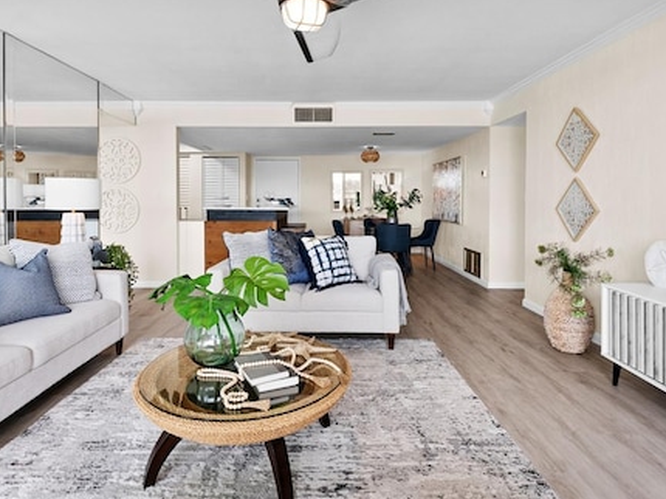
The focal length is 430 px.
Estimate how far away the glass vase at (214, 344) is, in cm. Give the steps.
Endpoints: (183, 339), (245, 339)
Physical size ≈ 27.6 cm
Size in pixels = 245 − 183 = 62 px
Depth = focal length × physical size / size in pixels = 430 × 27.6 / 62 = 191.4 cm
